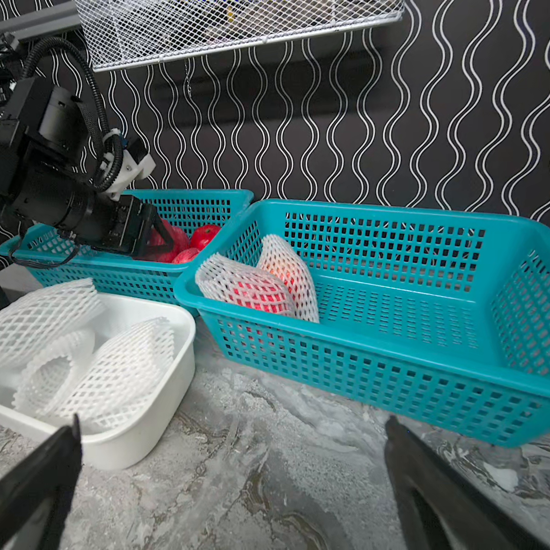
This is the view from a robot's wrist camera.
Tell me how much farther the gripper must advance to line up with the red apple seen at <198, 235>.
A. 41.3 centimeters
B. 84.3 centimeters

A

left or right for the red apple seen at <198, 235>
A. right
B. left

B

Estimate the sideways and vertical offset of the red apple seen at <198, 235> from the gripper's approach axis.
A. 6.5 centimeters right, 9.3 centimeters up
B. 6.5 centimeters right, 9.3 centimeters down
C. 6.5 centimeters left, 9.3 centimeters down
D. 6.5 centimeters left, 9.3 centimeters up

C

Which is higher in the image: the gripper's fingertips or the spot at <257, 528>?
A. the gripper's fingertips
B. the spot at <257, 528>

A

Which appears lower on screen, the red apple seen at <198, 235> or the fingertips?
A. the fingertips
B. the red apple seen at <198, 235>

A

